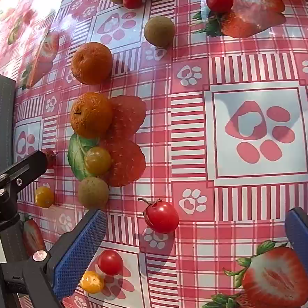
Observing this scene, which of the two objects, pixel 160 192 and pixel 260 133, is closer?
pixel 260 133

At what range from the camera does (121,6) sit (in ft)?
0.642

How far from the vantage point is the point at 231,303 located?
0.409 ft

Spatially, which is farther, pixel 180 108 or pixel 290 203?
pixel 180 108

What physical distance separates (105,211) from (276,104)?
0.158m

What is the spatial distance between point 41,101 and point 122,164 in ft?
0.468

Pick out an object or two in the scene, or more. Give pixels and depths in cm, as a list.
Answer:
- red tomato [161, 216]: 13.1 cm

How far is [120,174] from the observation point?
16.9 cm

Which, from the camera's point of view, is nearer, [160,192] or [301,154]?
[301,154]

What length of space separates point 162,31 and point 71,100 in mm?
114

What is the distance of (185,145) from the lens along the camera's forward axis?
15.0 cm

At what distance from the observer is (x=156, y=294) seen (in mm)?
148

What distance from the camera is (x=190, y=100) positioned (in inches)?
5.97

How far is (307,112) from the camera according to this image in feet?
0.383

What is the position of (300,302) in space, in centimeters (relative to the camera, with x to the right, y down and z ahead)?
(10.3, 11.6, 10.2)

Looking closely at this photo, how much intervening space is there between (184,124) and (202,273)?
0.111 metres

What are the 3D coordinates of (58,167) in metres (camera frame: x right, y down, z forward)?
(-0.098, 0.013, 0.200)

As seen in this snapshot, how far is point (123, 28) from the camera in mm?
188
